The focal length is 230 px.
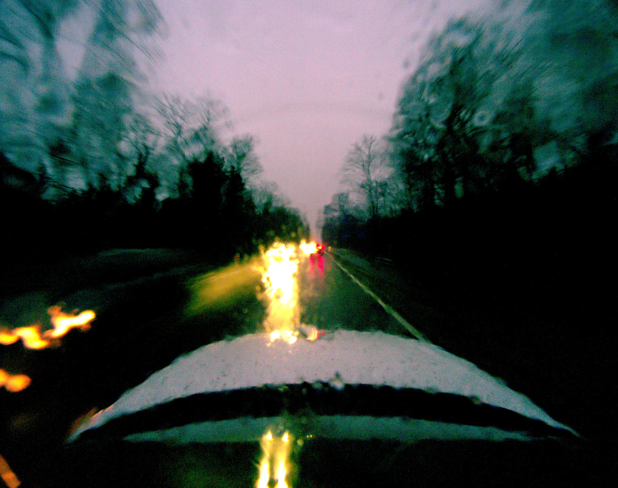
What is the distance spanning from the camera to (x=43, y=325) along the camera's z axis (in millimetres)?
3196

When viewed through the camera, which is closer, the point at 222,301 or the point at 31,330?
the point at 31,330

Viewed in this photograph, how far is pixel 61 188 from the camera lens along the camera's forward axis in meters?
15.0

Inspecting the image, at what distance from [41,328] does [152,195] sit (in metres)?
35.7

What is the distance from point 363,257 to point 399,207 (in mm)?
6496

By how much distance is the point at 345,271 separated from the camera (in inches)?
515

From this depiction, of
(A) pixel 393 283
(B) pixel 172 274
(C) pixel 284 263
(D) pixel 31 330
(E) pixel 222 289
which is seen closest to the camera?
(D) pixel 31 330

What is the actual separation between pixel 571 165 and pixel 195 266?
15209 millimetres

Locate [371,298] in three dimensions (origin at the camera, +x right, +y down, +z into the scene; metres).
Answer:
(1.71, 1.62, 6.79)

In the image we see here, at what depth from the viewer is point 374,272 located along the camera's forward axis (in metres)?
12.0

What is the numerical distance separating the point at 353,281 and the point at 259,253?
33086 millimetres

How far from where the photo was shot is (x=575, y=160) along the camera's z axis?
8635mm

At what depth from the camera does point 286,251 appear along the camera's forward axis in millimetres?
25184

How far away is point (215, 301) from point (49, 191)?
15841 mm

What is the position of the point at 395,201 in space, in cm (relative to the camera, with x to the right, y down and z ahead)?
(863, -425, 2429)

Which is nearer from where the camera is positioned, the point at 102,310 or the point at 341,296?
the point at 102,310

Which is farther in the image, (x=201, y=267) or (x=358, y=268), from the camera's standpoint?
(x=358, y=268)

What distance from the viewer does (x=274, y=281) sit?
9.41 m

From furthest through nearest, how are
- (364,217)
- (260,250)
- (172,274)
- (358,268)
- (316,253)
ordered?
(260,250) → (364,217) → (316,253) → (358,268) → (172,274)

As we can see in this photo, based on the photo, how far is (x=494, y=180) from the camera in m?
13.5

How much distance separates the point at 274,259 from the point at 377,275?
15.4 metres

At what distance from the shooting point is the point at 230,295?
733 centimetres

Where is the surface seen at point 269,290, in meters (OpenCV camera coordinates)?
(-1.51, 1.61, 7.93)
